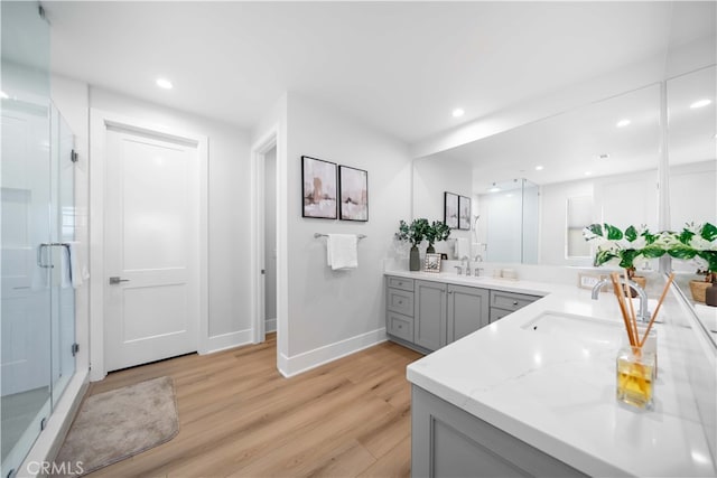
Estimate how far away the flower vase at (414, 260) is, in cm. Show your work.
Endpoints: (415, 245), (414, 271)
Actual span ≈ 31.6 cm
Span in pixels = √((415 - 414)² + (271 - 245)²) = 26 px
Focal length ≈ 260 px
Distance from the camera = focal length × actual span / span in pixels = 260 × 31.6 / 26 = 316.0 cm
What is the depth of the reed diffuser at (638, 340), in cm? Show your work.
Endpoints: (626, 274), (622, 402)
Actual span ≈ 28.9 cm
Span in pixels = √((626 - 622)² + (402 - 274)²) = 128 px
Distance from the camera = focal length × actual span / span in pixels = 260 × 28.9 / 128 = 58.7 cm
